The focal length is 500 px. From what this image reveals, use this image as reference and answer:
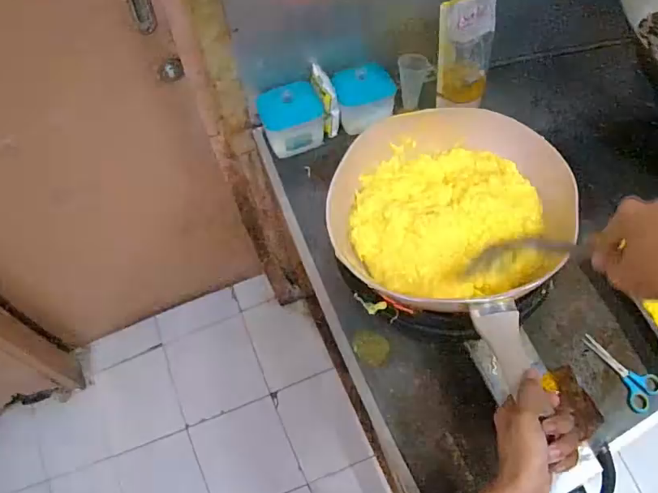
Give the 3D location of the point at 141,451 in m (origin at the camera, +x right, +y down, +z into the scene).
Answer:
(-0.618, 0.629, 1.414)

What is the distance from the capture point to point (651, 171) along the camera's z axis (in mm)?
805

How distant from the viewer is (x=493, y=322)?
47.5 cm

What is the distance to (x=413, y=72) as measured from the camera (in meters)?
0.847

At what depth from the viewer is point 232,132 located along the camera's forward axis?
0.929 meters

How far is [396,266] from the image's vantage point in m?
0.576

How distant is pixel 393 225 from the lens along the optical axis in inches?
23.22

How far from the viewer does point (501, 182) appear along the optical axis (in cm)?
62.6

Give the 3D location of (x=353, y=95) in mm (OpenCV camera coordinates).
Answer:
(37, -269, 863)

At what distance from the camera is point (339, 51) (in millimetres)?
848

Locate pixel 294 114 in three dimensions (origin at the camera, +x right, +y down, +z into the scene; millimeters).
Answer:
(-63, -223, 831)

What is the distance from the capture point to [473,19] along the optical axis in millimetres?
762
